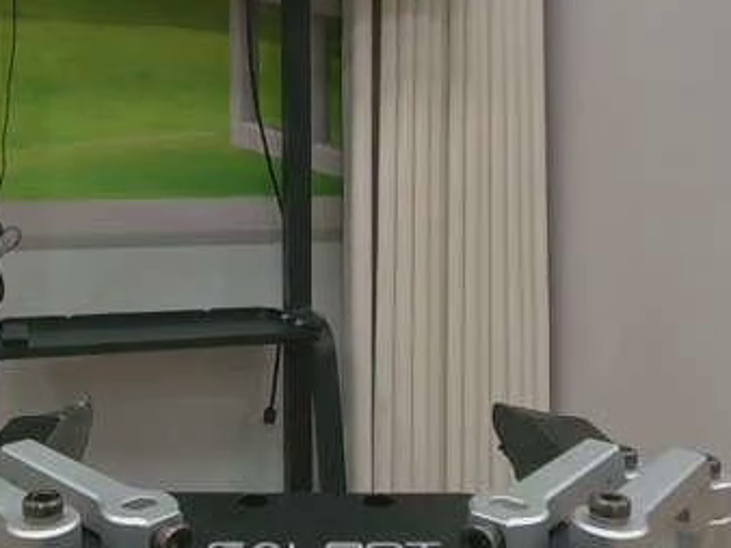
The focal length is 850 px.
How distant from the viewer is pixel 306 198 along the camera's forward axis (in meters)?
1.430

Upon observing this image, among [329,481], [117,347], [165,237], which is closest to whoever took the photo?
[117,347]

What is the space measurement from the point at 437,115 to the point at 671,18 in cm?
38.6

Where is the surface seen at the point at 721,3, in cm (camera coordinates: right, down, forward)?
(49.1, -37.8, 122.7)

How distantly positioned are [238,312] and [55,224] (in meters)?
0.351

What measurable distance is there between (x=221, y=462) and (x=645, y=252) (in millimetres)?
817

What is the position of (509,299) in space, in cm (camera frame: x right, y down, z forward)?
(25.1, 4.5, 156.1)

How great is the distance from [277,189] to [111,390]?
46.3 centimetres

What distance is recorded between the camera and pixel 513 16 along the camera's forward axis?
1.503 metres

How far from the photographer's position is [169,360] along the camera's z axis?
149.3cm

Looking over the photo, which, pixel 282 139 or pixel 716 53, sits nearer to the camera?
pixel 716 53

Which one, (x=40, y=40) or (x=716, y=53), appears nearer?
(x=716, y=53)

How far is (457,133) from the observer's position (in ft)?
4.888

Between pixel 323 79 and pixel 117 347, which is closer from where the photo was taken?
pixel 117 347

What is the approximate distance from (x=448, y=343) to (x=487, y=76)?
0.470m

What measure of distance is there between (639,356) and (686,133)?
0.365 metres

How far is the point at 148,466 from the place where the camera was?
1511mm

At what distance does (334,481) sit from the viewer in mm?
1337

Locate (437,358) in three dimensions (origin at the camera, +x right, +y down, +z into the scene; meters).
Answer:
(0.123, 0.147, 1.530)

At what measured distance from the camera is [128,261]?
145.2cm

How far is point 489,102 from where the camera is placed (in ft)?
4.936

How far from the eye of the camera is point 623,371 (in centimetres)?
147.0

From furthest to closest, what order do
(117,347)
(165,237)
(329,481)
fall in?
1. (165,237)
2. (329,481)
3. (117,347)
